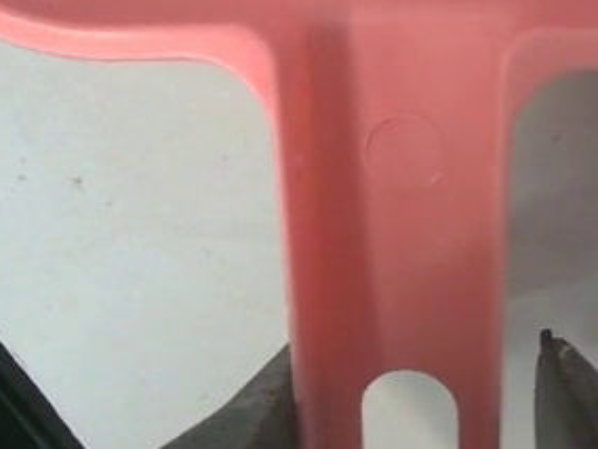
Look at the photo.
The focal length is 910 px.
(1) Camera-to-dustpan handle located at x=405, y=270 range? In centimetres, please. Roughly is fine.
Solution: ~11 cm.
(2) Quick one: depth of the point at x=348, y=100? In centimetres, please. Roughly is fine.
Solution: ~10 cm.
(3) need distance the point at x=167, y=416 to the point at x=348, y=100
In centimetres, please. Roughly is fine.
Solution: ~10 cm.
(4) Check which of the point at x=293, y=159 and the point at x=20, y=161 is farther from the camera.
Solution: The point at x=20, y=161.
(5) please estimate depth for the point at x=426, y=135
In centimetres, please. Roughly is fine.
Solution: ~10 cm.
